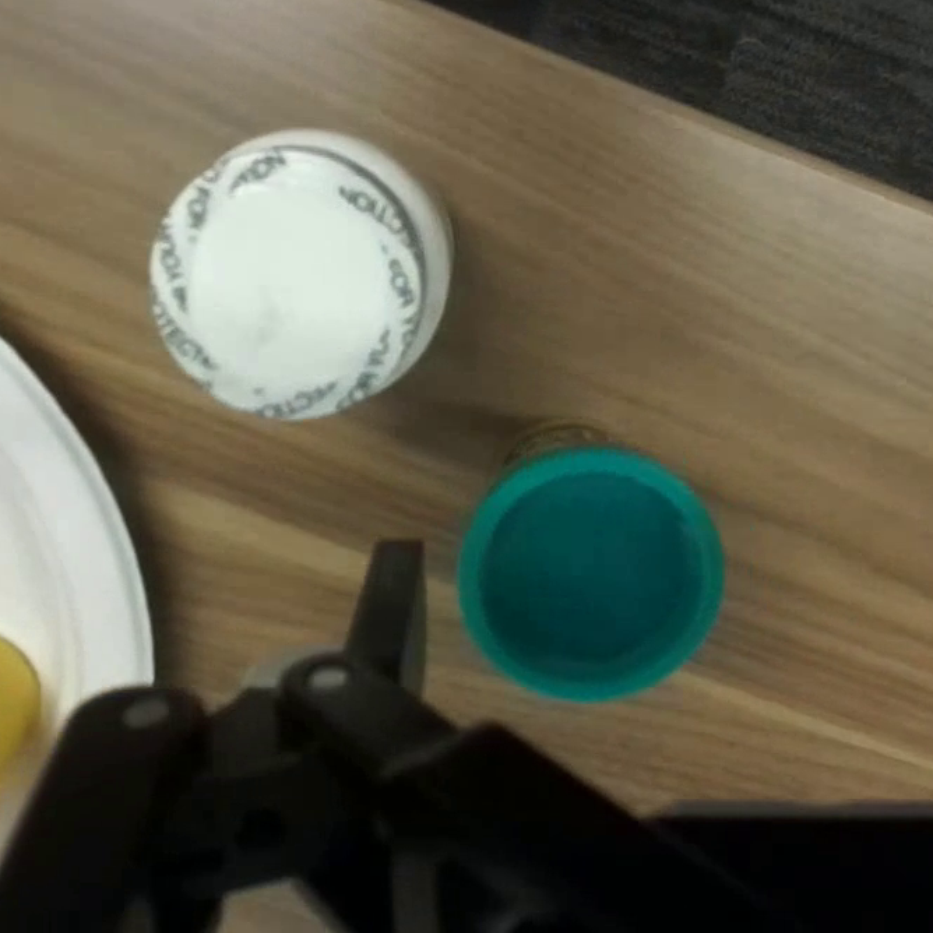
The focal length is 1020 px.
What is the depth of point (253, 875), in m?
0.114
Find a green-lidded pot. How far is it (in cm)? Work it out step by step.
Pixel: (588, 574)
Edges: (478, 508), (703, 638)
Size in the image = sqrt((703 - 478)^2 + (638 - 508)^2) = 260 px
True size: about 5.1 cm
Distance from the camera = focal length * true size / size in the image = 1020 * 5.1 / 260 = 20.0 cm
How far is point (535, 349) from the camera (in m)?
0.238
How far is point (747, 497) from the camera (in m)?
0.249
